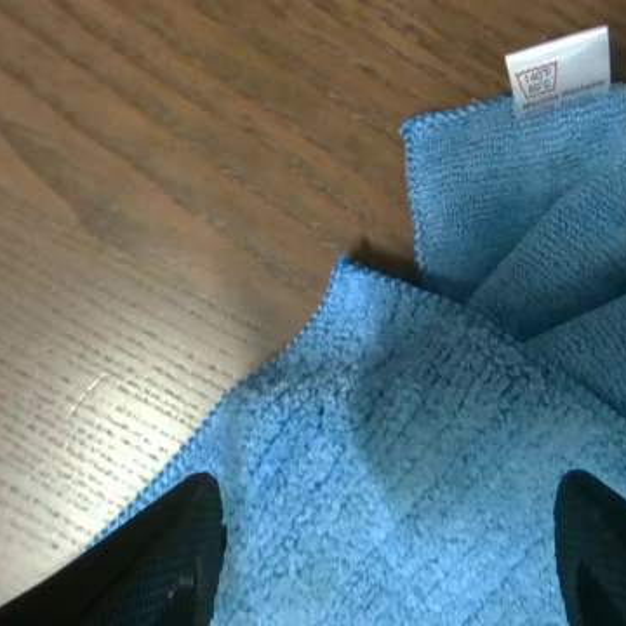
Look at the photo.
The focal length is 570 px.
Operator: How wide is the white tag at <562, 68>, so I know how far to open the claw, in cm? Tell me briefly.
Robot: The white tag at <562, 68> is roughly 1.5cm across.
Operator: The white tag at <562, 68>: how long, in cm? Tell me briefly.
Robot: The object referred to as the white tag at <562, 68> is roughly 2.6cm long.
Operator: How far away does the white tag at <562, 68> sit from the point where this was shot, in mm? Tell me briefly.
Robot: The camera is separated from the white tag at <562, 68> by 145mm.
